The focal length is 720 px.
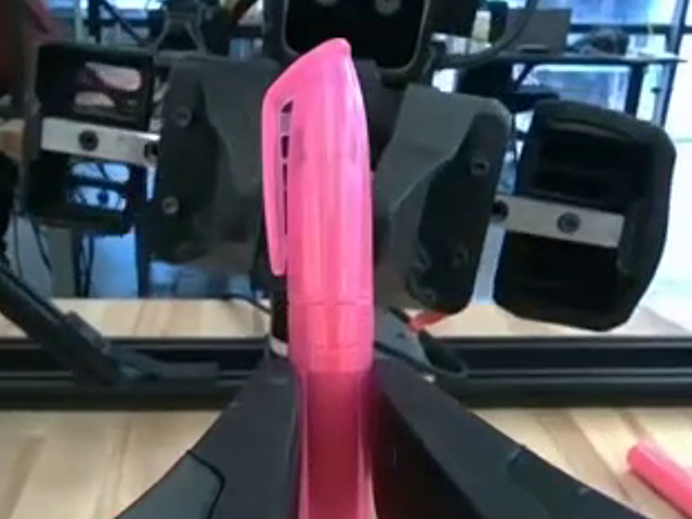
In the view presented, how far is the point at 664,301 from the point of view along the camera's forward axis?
69.6 cm

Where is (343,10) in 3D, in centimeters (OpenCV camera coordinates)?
(-0.1, -7.3, 21.4)

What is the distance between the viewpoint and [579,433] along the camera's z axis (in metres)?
0.489

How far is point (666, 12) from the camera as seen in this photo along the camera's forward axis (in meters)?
4.636

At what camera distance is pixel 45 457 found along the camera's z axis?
1.393ft

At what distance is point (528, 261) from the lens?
221mm

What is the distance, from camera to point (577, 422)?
500mm

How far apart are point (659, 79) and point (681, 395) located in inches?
183.61

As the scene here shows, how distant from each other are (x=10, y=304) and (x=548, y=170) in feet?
1.193

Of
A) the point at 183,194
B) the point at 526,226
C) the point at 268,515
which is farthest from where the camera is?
the point at 526,226

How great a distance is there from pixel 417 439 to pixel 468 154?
0.395 feet

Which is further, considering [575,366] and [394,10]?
[575,366]

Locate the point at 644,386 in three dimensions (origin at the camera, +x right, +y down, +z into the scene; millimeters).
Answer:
(207, 89, 525)

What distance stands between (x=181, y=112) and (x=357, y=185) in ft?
0.319

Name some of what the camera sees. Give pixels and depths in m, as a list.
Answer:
- pink marker [314,212]: 0.102 m

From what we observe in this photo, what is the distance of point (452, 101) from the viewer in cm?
19.2

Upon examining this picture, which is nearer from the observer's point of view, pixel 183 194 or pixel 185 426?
pixel 183 194

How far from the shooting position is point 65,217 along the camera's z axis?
0.709 ft
